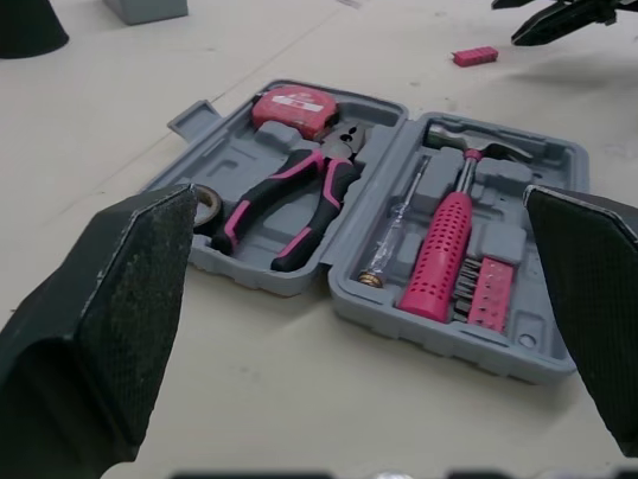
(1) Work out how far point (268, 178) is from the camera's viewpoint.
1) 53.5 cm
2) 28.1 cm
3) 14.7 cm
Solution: 2
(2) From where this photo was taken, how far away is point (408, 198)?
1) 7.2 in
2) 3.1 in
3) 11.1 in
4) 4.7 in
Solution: 3
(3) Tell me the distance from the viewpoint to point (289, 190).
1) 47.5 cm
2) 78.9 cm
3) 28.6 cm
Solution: 3
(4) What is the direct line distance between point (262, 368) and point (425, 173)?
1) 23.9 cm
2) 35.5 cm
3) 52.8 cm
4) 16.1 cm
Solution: 4
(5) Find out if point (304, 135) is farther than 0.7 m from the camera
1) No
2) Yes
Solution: 1
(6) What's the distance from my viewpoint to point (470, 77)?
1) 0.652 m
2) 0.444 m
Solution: 2
